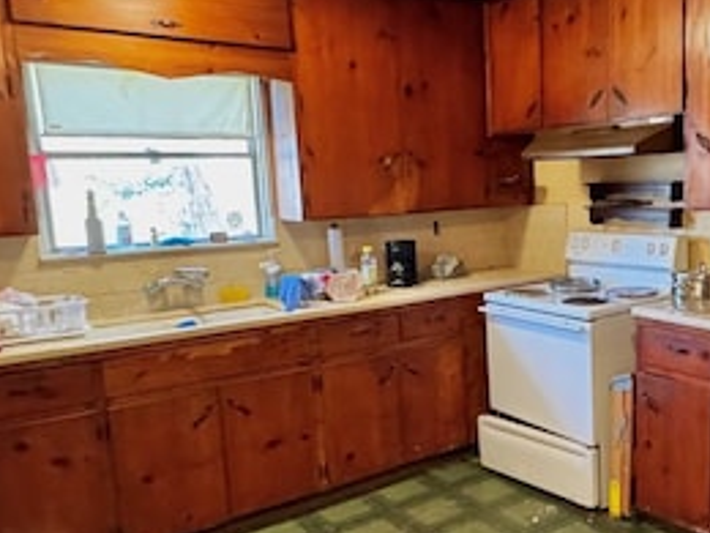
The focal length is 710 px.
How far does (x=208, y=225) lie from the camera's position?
3.85 m

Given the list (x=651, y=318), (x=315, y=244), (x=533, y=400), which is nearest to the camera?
(x=651, y=318)

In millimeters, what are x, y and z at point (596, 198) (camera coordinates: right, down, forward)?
(1372, -386, 3768)

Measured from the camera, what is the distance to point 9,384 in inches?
116

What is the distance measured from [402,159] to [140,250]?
1332 mm

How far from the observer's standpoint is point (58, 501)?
9.93 feet

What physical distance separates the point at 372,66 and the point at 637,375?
6.81ft

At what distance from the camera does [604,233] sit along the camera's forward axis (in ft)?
11.7

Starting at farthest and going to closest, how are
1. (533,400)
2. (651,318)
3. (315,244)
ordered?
(315,244) > (533,400) > (651,318)

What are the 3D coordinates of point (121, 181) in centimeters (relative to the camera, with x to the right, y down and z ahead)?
(-98, -38, 366)

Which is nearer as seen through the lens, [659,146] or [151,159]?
[659,146]

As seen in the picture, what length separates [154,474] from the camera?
3.16m

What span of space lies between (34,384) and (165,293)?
2.50 feet

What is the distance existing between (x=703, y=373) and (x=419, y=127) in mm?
2065

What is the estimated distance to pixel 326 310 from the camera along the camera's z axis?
344 centimetres

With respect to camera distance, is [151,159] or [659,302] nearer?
[659,302]

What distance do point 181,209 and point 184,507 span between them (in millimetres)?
1410

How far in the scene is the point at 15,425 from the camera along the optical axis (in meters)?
2.95

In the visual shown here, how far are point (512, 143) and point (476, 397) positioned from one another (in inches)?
60.0

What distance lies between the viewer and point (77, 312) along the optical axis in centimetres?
324

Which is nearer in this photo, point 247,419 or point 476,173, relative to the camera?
point 247,419

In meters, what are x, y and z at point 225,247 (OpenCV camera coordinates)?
(-0.56, -0.09, 3.80)

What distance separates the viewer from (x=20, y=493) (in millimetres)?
2975
